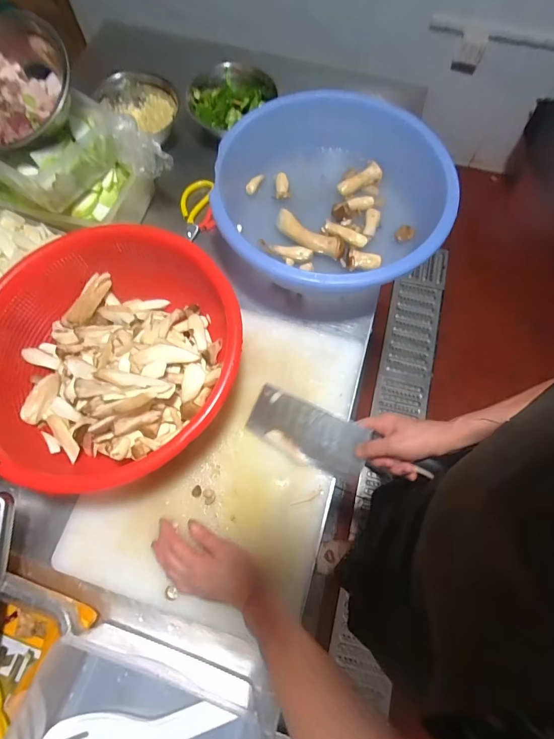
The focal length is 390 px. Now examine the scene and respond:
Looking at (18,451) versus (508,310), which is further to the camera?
(508,310)

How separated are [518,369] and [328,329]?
1208 mm

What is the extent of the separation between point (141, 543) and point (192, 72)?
1.017m

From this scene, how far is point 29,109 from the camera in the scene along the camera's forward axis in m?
0.511

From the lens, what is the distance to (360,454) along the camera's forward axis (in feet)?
1.756

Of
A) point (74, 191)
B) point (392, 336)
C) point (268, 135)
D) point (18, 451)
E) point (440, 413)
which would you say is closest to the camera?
point (18, 451)

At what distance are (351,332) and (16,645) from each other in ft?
2.066

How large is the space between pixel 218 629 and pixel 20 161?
0.667m

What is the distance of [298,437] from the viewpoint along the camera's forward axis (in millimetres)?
565

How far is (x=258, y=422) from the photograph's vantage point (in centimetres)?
57.6

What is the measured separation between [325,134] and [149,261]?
373mm

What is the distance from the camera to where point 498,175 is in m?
1.424

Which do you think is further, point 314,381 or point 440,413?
point 440,413

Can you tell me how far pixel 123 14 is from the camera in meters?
1.236

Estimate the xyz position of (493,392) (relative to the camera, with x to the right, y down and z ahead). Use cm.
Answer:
(82.2, 8.7, 149.4)

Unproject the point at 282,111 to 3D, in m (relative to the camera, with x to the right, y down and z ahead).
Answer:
(0.009, -0.421, 0.642)

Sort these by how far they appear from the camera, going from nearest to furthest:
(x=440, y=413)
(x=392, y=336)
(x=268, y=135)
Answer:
1. (x=268, y=135)
2. (x=392, y=336)
3. (x=440, y=413)

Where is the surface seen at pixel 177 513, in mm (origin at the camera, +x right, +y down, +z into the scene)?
(-138, 200, 545)

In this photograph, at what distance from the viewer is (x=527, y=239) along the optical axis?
1534 mm

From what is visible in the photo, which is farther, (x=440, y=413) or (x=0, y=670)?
(x=440, y=413)

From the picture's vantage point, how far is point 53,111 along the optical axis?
529 mm

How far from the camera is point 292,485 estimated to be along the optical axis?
1.838ft

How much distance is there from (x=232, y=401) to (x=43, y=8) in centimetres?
143.1
